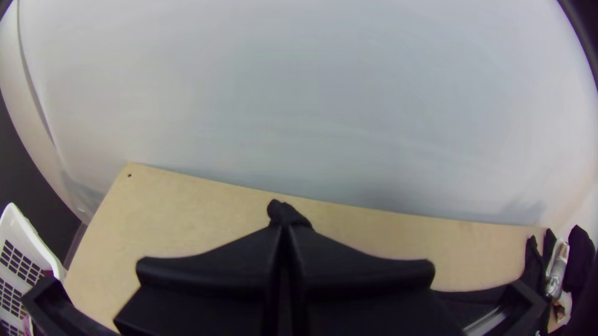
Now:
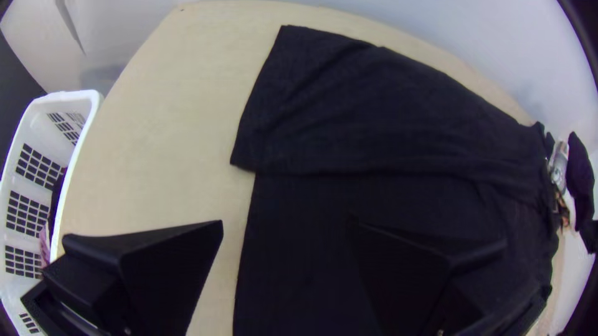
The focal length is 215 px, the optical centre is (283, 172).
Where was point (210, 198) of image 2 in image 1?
out of view
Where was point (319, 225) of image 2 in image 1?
out of view
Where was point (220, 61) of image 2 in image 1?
hidden
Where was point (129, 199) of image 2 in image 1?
out of view
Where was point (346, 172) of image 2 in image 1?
out of view
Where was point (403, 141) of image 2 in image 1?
out of view
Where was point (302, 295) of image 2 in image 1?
out of view
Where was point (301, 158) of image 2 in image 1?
out of view
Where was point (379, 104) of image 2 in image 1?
out of view
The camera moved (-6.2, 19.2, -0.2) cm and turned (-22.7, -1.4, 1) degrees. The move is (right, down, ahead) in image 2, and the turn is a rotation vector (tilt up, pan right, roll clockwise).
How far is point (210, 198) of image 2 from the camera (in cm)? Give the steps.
Match in image 1: out of view, so can't triangulate
Depth by eye ≈ 16.8 cm
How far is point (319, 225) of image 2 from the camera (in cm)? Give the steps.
Match in image 1: out of view, so can't triangulate
Depth by eye ≈ 16.4 cm
